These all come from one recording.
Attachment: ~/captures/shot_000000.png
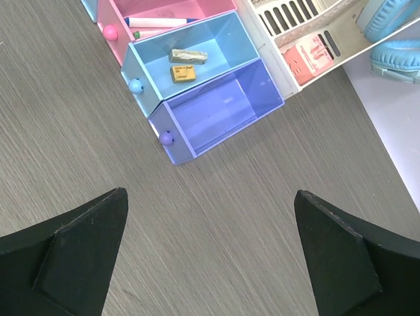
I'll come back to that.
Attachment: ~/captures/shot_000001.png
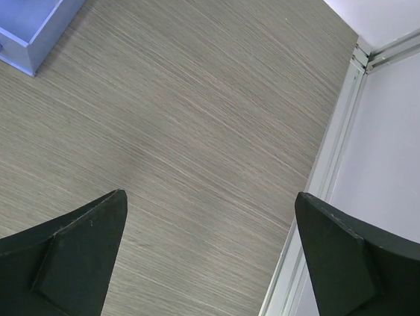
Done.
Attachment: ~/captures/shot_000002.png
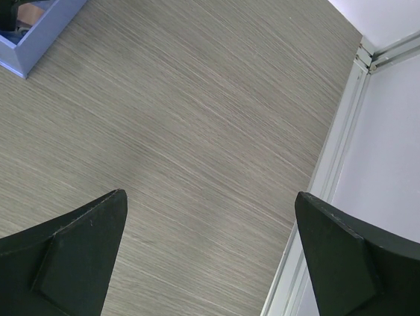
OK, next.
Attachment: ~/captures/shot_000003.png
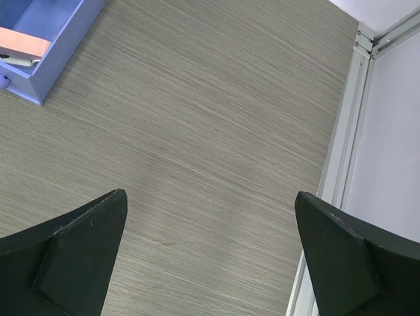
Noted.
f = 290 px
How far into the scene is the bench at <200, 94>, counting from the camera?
about 42.1 cm
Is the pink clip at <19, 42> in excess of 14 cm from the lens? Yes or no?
yes
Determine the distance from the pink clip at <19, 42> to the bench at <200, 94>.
about 22.1 cm
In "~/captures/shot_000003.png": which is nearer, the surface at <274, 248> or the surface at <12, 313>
the surface at <12, 313>
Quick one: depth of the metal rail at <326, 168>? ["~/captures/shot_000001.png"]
about 51.2 cm
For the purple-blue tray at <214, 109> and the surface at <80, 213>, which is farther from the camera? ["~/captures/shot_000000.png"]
the purple-blue tray at <214, 109>
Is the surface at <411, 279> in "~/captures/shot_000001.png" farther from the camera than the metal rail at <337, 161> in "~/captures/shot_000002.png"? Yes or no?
no
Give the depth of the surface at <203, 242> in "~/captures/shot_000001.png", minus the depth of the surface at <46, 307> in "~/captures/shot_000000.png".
30.0 cm
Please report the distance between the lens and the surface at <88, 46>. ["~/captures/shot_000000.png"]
about 38.7 cm
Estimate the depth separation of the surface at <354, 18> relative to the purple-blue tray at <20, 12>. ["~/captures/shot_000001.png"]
about 23.4 cm
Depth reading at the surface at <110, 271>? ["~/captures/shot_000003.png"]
about 12.8 cm
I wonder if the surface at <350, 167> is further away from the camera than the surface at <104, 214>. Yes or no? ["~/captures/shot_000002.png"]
yes
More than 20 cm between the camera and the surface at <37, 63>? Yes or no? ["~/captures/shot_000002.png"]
yes
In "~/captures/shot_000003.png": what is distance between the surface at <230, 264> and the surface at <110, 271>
about 28.3 cm
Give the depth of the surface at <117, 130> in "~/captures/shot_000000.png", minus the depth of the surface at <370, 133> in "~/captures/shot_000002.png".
-15.7 cm
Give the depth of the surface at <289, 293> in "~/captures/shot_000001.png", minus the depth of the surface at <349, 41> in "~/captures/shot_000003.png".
-11.5 cm
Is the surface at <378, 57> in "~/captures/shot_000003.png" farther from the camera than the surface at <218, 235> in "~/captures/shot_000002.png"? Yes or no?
yes
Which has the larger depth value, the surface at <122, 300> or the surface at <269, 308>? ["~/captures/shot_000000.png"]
the surface at <269, 308>
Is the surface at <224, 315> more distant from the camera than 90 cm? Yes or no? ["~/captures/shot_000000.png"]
no
